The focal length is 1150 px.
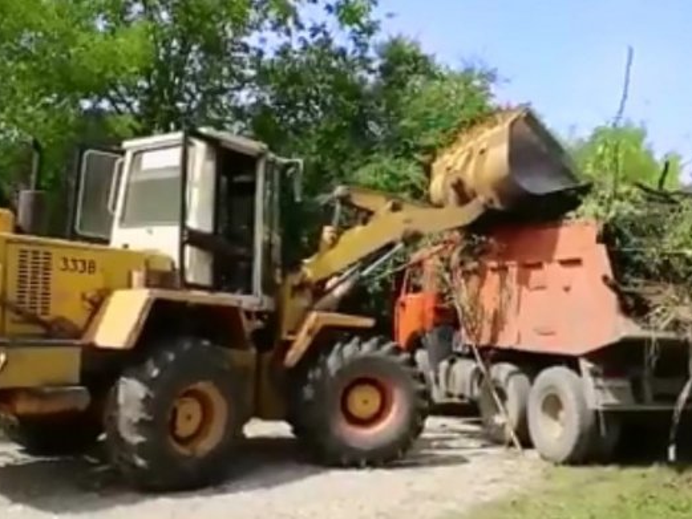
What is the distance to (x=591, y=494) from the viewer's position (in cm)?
830

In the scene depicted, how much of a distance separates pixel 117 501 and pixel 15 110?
5.89 m

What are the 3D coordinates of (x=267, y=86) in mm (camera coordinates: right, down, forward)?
(-1150, -2537, 16919)

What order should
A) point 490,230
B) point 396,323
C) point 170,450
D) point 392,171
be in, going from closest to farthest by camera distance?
point 170,450, point 490,230, point 396,323, point 392,171

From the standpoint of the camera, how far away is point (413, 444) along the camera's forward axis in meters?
10.1

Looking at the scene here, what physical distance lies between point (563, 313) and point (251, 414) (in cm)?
275

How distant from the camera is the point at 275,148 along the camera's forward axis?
16.6 meters

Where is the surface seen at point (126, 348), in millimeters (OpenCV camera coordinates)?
(-1562, 635, 8257)

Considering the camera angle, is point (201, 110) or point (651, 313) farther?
point (201, 110)

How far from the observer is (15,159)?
13.3 m

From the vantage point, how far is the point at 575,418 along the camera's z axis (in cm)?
945

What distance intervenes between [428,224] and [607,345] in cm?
238

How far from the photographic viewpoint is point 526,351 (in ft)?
34.1

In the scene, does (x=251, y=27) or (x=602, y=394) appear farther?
(x=251, y=27)

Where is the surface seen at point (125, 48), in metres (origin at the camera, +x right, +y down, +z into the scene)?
(-2.52, -2.42, 13.24)

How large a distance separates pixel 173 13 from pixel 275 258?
7211 millimetres

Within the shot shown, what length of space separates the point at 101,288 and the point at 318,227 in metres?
6.27

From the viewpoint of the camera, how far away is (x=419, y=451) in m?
10.5

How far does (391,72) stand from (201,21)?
3557 millimetres

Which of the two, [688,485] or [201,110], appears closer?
[688,485]

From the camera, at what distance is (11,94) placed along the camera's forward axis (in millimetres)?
12608

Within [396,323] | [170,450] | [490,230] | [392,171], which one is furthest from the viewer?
[392,171]

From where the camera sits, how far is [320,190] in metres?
16.2
